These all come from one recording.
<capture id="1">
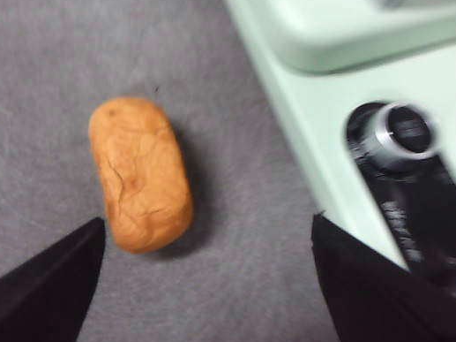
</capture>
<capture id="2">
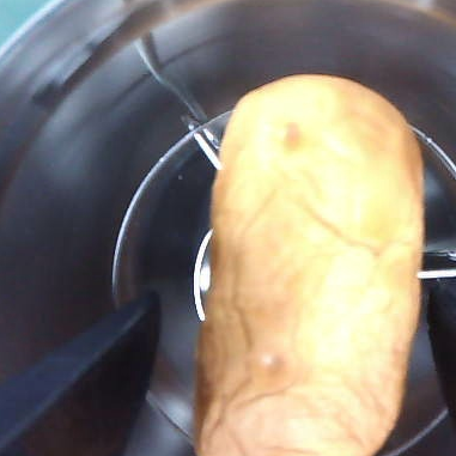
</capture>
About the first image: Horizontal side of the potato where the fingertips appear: right
